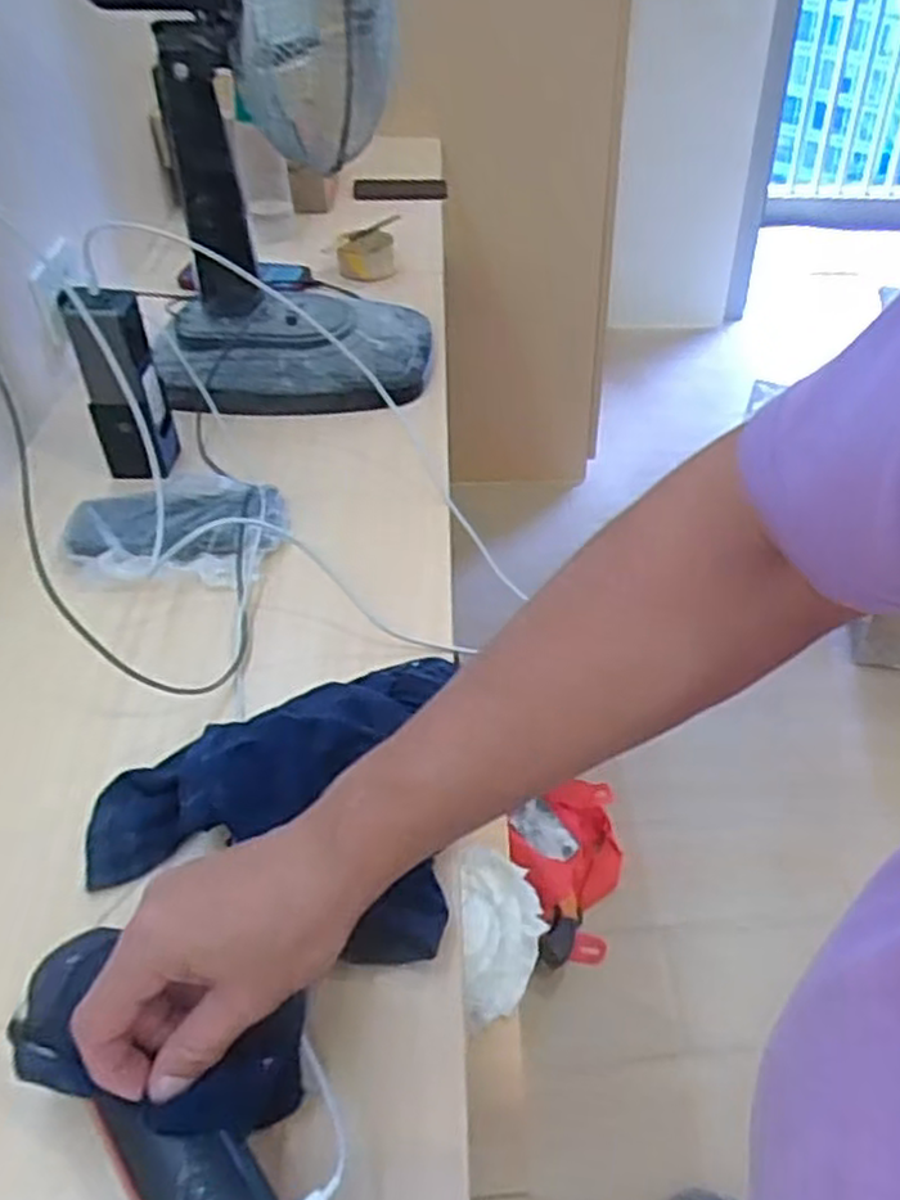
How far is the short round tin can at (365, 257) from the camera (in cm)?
125.6
